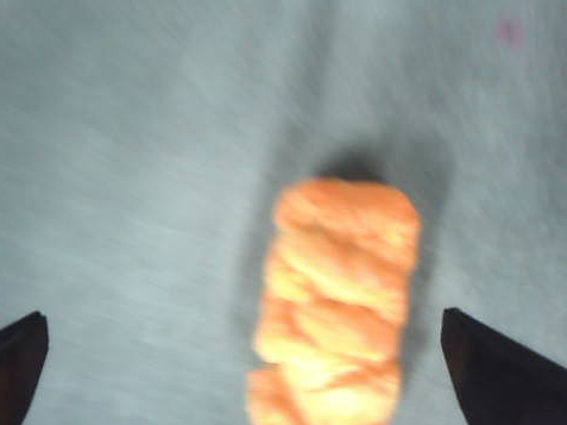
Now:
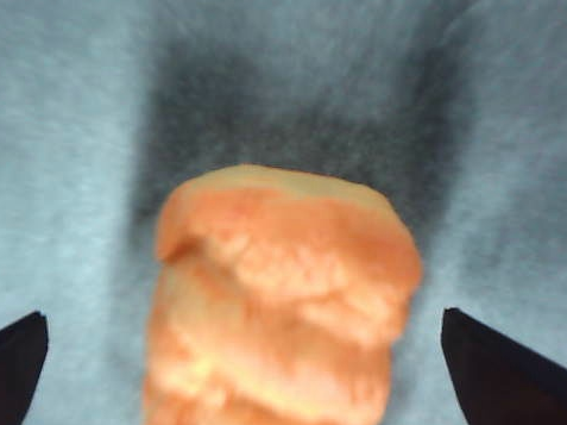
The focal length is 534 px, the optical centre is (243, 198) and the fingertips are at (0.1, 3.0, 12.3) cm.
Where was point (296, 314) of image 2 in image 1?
[353, 243]
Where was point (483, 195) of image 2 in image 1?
[464, 207]
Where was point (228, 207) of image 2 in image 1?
[317, 189]
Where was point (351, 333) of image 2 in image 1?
[382, 254]
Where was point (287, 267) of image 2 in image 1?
[347, 217]
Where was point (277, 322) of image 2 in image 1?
[342, 246]
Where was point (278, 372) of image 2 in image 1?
[344, 270]
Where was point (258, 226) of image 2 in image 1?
[333, 197]
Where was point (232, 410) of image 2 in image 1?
[316, 300]
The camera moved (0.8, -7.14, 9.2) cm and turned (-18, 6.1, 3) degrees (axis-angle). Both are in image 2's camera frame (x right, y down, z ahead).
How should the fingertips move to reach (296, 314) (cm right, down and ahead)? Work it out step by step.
In image 1: (353, 243)
Lens distortion: small
Without the rotation = (353, 243) rotated by (18, -6.1, -3) degrees = (294, 69)
Shift in y = 69 − 314 = -245 px
Pixels from centre = 69 − 198 = -129 px
Depth = (focal length × move down − pixels from centre × move ahead) ÷ shift = (534 × (-7.14) − (-129) × 9.2) ÷ (-245) = (-3812.76 − (-1186.8)) ÷ (-245) = -2625.96 ÷ (-245) = 10.7 cm
Right of the camera = (x − centre x) × depth ÷ focal length = (296 − 243) × 10.7 ÷ 534 = 1.1 cm
Down from the camera = (y − centre y) × depth ÷ focal length = (314 − 198) × 10.7 ÷ 534 = 2.3 cm
From the fingertips = (right, down, depth) − fingertips = (1.1, 2.3, 10.7) − (0.1, 3.0, 12.3) = (1.0, -0.7, -1.6) cm
Would the fingertips close on that exact spot? maybe
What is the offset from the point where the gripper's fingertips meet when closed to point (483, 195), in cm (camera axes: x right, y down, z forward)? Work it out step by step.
In image 1: (464, 207)
Lens distortion: small
Without the rotation = (464, 207) rotated by (18, -6.1, -3) degrees = (404, 27)
Shift in y = 27 − 195 = -168 px
Pixels from centre = 27 − 198 = -171 px
Depth = (focal length × move down − pixels from centre × move ahead) ÷ shift = (534 × (-7.14) − (-171) × 9.2) ÷ (-168) = (-3812.76 − (-1573.2)) ÷ (-168) = -2239.56 ÷ (-168) = 13.3 cm
Right of the camera = (x − centre x) × depth ÷ focal length = (483 − 243) × 13.3 ÷ 534 = 6.0 cm
Down from the camera = (y − centre y) × depth ÷ focal length = (195 − 198) × 13.3 ÷ 534 = -0.1 cm
From the fingertips = (right, down, depth) − fingertips = (6.0, -0.1, 13.3) − (0.1, 3.0, 12.3) = (5.9, -3.1, 1.0) cm
Would the fingertips close on that exact spot? no
